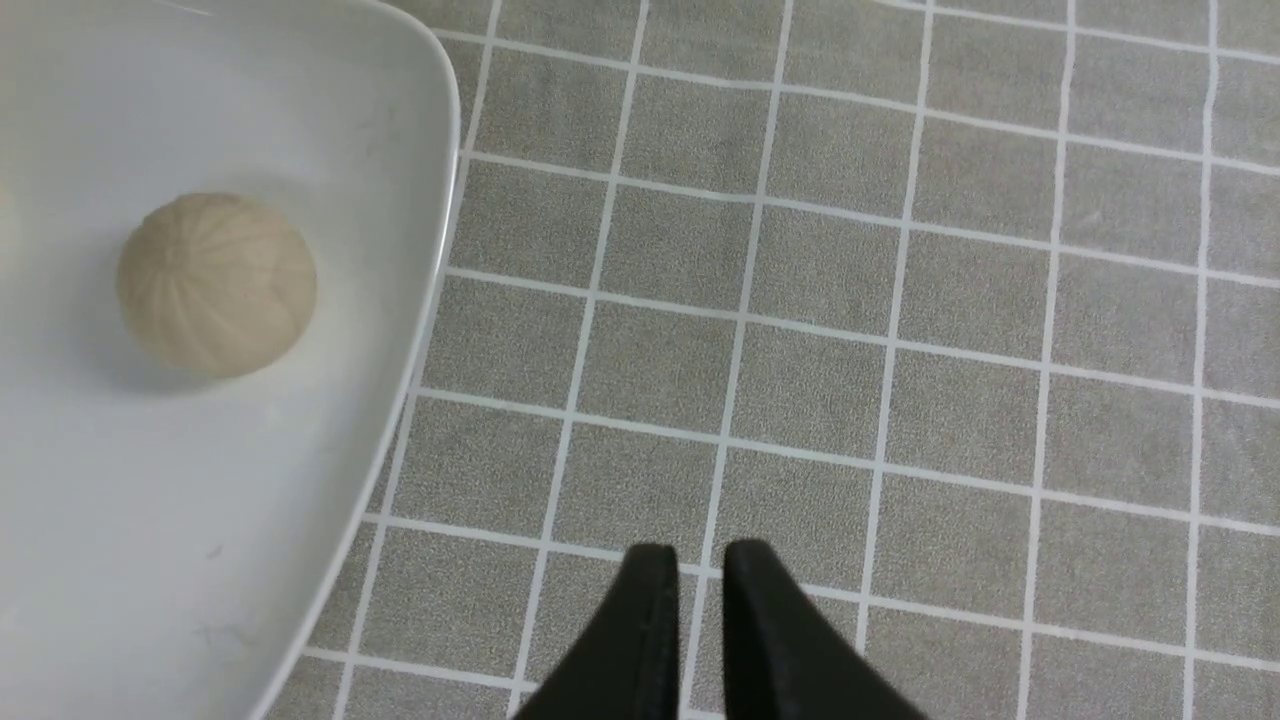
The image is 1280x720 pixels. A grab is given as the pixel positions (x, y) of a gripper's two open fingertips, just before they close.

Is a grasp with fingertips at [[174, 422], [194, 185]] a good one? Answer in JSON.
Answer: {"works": true}

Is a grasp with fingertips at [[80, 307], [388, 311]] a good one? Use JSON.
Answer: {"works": true}

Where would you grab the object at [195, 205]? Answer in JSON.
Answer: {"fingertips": [[147, 397], [321, 205]]}

